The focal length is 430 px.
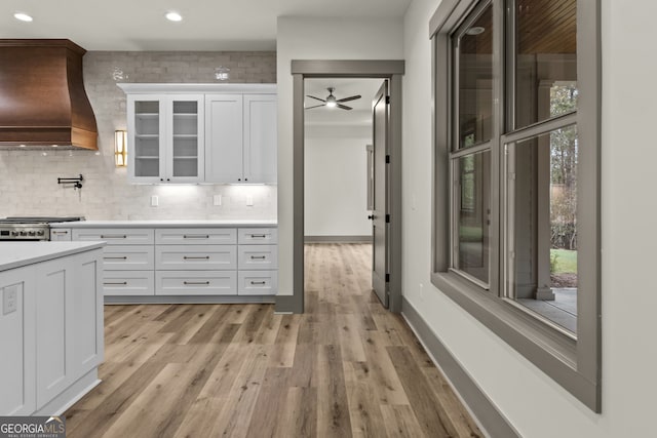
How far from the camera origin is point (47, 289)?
2.05 m

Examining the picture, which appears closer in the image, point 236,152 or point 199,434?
point 199,434

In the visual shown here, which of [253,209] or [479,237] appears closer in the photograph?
[479,237]

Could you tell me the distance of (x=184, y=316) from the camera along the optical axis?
4086 millimetres

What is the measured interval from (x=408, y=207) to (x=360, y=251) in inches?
197

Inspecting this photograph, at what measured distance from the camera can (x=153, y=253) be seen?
449cm

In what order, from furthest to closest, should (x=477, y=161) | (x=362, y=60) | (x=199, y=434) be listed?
(x=362, y=60), (x=477, y=161), (x=199, y=434)

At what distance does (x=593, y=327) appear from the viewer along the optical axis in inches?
47.8

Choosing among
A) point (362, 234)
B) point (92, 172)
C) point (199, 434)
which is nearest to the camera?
point (199, 434)

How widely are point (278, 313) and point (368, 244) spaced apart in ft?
20.3

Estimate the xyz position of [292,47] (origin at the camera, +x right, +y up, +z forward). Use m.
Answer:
(-0.34, 1.62, 4.10)

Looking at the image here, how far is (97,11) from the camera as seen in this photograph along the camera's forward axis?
4.03 metres

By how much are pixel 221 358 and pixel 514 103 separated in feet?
7.88

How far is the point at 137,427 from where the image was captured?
2.06 metres

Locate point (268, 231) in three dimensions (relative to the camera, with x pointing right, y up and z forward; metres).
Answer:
(-0.62, -0.13, 4.47)

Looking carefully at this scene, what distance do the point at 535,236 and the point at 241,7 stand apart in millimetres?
3295

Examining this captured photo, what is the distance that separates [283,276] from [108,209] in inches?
95.7

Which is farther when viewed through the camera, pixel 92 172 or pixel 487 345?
pixel 92 172

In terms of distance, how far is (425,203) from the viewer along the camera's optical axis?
3238 millimetres

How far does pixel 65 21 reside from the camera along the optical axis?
4.23 m

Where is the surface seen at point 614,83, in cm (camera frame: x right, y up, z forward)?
(77, 36, 116)

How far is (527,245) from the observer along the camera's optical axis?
205 cm

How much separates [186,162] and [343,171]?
6.05 metres
